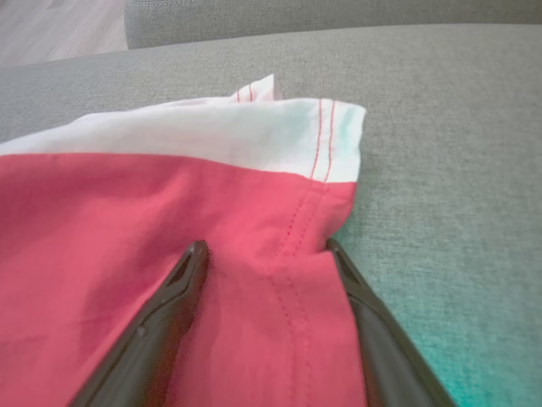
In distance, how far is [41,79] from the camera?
21.2 cm

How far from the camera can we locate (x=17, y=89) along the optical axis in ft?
0.690

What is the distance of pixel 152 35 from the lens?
1.265 ft

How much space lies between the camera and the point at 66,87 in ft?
0.659

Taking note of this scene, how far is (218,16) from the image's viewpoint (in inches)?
13.80

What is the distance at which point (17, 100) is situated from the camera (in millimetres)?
202

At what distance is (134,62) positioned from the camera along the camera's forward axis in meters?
0.203

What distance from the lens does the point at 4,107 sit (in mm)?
200

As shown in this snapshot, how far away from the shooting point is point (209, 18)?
354 millimetres
